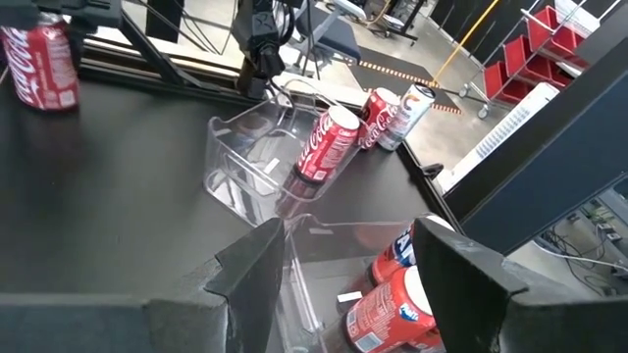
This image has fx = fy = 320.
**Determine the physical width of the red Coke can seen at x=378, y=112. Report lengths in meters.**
Roughly 0.060 m.

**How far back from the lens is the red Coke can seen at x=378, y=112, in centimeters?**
About 62.7 cm from the camera.

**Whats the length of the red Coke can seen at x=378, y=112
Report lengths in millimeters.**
It measures roughly 121 mm.

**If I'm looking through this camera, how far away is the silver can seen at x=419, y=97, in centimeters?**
The depth is 63.4 cm.

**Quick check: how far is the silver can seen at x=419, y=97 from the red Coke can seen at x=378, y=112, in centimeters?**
About 9.0 cm.

